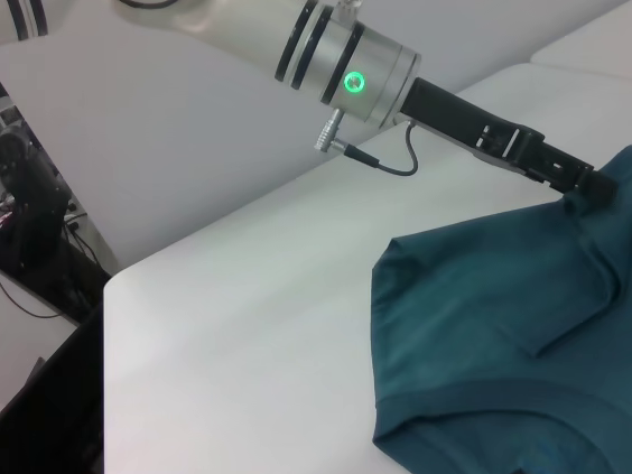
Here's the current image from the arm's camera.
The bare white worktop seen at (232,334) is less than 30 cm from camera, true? No
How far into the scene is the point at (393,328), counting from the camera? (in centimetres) 49.9 cm
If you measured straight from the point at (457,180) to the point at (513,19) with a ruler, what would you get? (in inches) 15.1 in
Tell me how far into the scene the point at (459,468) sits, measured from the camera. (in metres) 0.360 m
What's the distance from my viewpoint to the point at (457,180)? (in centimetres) 68.6 cm
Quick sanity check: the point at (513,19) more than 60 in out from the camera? No
